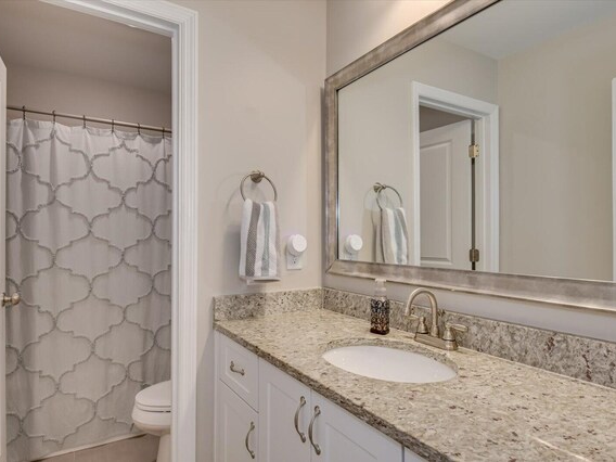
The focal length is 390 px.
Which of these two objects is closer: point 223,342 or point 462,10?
point 462,10

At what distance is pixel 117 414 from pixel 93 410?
5.5 inches

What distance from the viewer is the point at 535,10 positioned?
1030mm

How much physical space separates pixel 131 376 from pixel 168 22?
208 cm

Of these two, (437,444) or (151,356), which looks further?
(151,356)

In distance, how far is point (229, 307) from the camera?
1575 millimetres

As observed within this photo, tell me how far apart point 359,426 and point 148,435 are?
225 centimetres

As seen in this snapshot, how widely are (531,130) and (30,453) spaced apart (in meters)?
2.89

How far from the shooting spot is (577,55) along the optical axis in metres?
0.95

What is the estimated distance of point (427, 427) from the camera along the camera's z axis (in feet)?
2.17

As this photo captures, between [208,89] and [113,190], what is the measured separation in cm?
123

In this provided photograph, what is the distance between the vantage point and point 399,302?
1.42 meters

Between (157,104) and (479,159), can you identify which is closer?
(479,159)

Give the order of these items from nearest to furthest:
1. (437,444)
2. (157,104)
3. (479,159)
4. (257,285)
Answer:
1. (437,444)
2. (479,159)
3. (257,285)
4. (157,104)

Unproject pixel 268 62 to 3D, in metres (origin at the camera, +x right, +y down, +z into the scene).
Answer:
(-0.17, -0.75, 1.72)

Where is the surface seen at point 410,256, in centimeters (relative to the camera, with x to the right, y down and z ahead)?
(38, 9, 143)

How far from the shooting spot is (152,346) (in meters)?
2.56

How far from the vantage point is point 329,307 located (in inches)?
69.5

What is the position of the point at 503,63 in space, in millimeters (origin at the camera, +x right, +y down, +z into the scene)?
(572, -489, 1117)

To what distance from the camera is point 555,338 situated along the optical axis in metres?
0.94

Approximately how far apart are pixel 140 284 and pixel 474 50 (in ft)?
7.41

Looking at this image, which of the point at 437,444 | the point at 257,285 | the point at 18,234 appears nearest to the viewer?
the point at 437,444

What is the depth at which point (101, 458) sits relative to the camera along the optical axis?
225 cm
